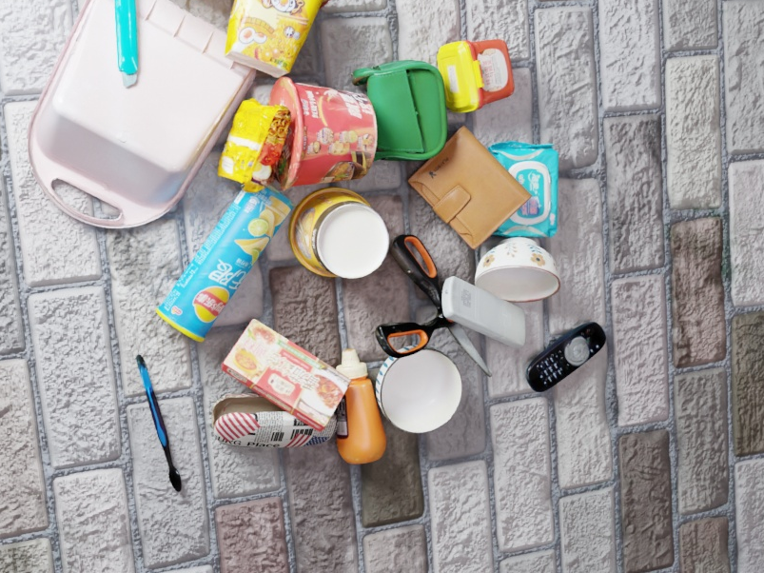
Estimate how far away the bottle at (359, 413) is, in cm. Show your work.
Edge pixels: (354, 348), (355, 464)
Physical span parallel to the image plane ≈ 15.5 cm
Span in pixels = sqrt((355 - 354)^2 + (464 - 348)^2) = 116 px
Focal length ≈ 870 px
Distance = focal length * physical span / span in pixels = 870 * 15.5 / 116 = 116.2 cm
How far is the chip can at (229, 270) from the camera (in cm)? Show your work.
Edge pixels: (273, 188), (175, 329)
Physical span parallel to the image plane ≈ 21.5 cm
Span in pixels = sqrt((273 - 175)^2 + (329 - 188)^2) = 172 px
Distance = focal length * physical span / span in pixels = 870 * 21.5 / 172 = 108.8 cm
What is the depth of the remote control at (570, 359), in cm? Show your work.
Edge pixels: (527, 382), (602, 328)
Physical span parallel to the image plane ≈ 13.3 cm
Span in pixels = sqrt((602 - 527)^2 + (382 - 328)^2) = 92 px
Distance = focal length * physical span / span in pixels = 870 * 13.3 / 92 = 125.8 cm
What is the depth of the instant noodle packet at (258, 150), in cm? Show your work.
Edge pixels: (279, 105), (250, 191)
Physical span parallel to the image plane ≈ 11.1 cm
Span in pixels = sqrt((279 - 250)^2 + (191 - 105)^2) = 91 px
Distance = focal length * physical span / span in pixels = 870 * 11.1 / 91 = 106.1 cm
